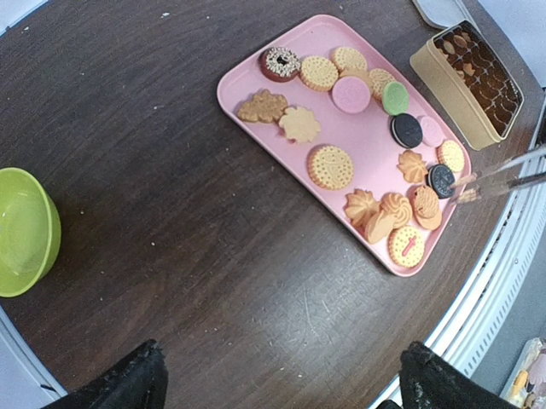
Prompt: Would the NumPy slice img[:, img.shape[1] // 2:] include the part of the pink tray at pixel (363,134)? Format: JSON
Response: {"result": "yes"}

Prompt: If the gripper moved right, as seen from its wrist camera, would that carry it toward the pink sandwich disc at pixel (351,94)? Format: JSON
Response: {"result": "yes"}

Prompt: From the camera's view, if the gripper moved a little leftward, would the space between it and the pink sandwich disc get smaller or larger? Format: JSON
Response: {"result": "larger"}

